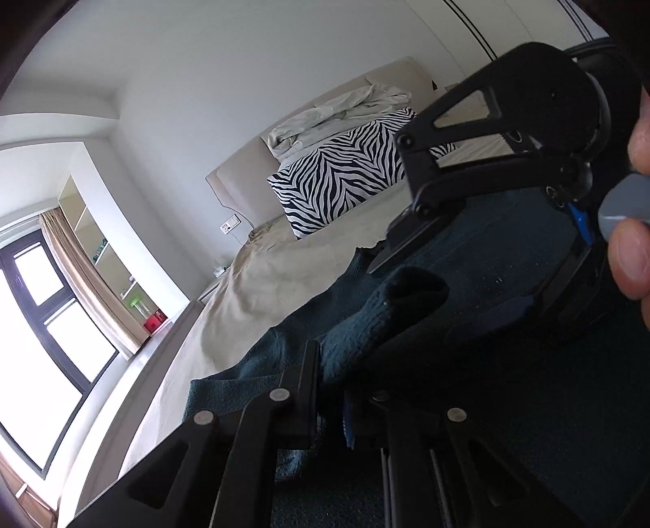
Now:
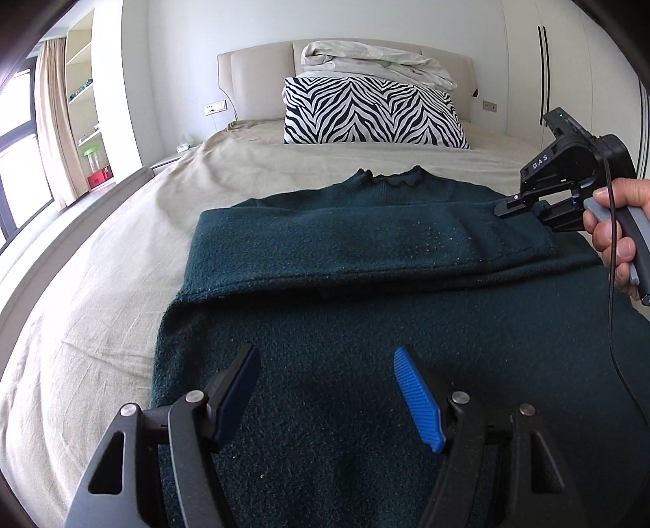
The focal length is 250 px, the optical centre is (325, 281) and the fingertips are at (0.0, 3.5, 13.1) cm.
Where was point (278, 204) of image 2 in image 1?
[294, 324]
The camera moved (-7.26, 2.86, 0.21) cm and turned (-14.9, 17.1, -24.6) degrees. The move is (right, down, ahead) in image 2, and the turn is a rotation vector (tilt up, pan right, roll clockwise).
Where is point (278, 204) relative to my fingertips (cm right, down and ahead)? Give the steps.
Same point in image 1: (294, 324)
Lens distortion: small
With the camera's turn undone = (294, 324) rotated by (14.9, -17.1, 24.6) degrees = (212, 226)
Disparity in x = 212 - 278 = -66 px
Pixels from centre = 212 - 325 = -113 px
Depth = (focal length * move right - pixels from centre * move ahead) / disparity = (250 * (-7.26) - (-113) * 0.21) / (-66) = (-1815 - (-23.73)) / (-66) = -1791.27 / (-66) = 27.1 cm
Right of the camera: about -5.3 cm
Down from the camera: about -8.8 cm
From the fingertips = (right, down, depth) - fingertips = (-5.3, -8.8, 27.1) - (0.0, 3.5, 13.1) = (-5.3, -12.3, 14.0) cm
Between the fingers? no
